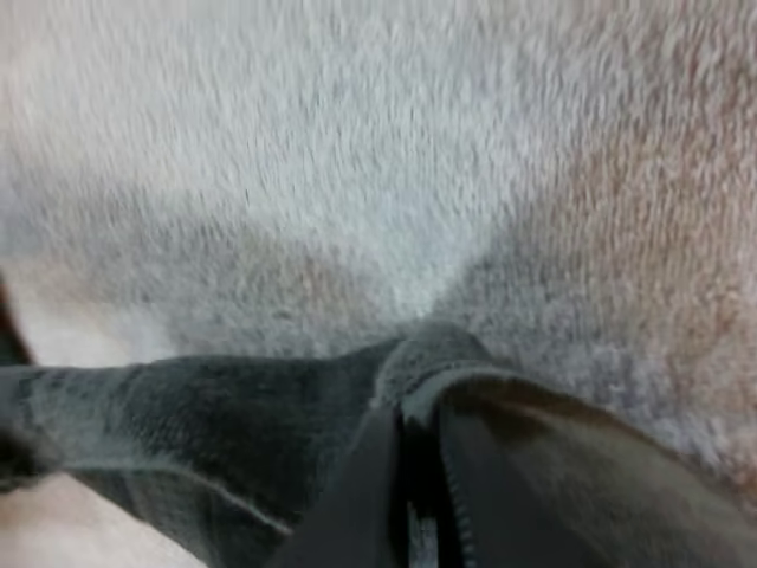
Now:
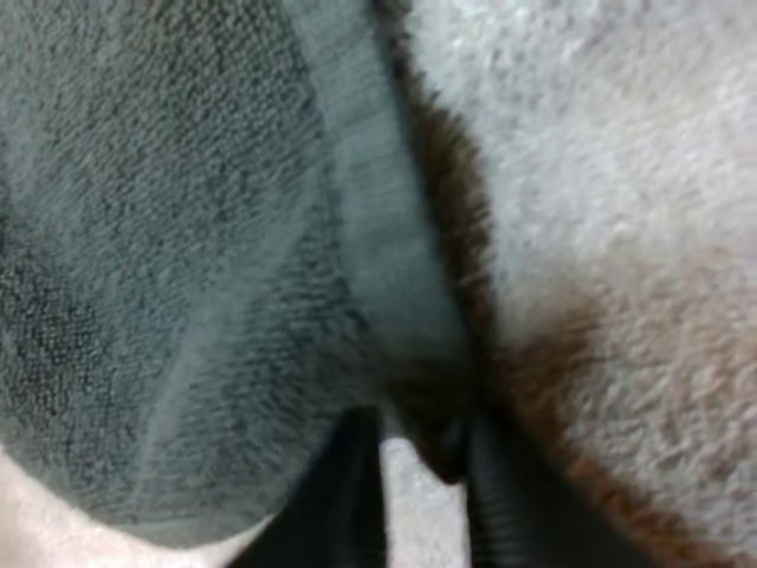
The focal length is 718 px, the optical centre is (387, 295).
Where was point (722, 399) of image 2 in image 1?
out of view
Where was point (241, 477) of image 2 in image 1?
out of view
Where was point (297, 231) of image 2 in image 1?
out of view
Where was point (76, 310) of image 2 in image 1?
out of view
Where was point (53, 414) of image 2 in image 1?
out of view
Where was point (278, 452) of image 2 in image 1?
out of view
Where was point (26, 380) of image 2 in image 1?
out of view
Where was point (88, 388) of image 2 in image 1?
out of view
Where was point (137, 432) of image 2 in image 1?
out of view
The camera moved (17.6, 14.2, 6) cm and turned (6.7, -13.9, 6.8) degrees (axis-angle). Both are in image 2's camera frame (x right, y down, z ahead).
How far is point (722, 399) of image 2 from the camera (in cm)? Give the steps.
In image 1: out of view, so can't triangulate
Estimated depth ~ 8.9 cm
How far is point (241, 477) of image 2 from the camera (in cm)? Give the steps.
In image 1: out of view, so can't triangulate
Estimated depth ~ 14.6 cm
